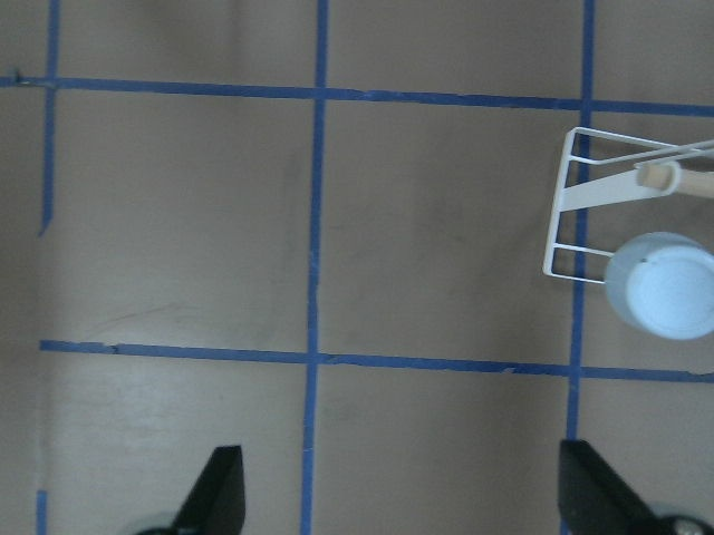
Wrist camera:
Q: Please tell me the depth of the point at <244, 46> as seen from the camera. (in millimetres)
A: 465 mm.
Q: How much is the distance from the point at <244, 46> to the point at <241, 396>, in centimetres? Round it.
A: Somewhere around 32 cm.
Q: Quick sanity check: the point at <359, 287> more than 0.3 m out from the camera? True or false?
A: true
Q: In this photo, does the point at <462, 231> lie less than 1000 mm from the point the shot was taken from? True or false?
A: true
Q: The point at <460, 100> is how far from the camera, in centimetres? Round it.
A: Roughly 46 cm from the viewpoint.
